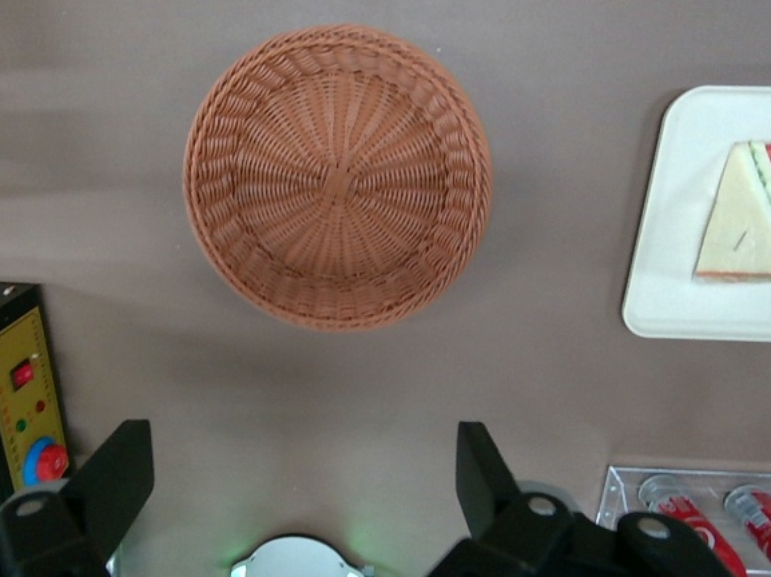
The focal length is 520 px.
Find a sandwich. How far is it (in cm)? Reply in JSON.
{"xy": [734, 217], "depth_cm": 53.2}
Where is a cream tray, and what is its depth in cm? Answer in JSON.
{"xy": [678, 245], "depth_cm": 54.6}
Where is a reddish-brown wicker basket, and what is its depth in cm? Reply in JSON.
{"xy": [340, 175], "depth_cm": 53.0}
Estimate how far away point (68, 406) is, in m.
0.66
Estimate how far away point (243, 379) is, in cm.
63.5
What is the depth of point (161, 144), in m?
0.54
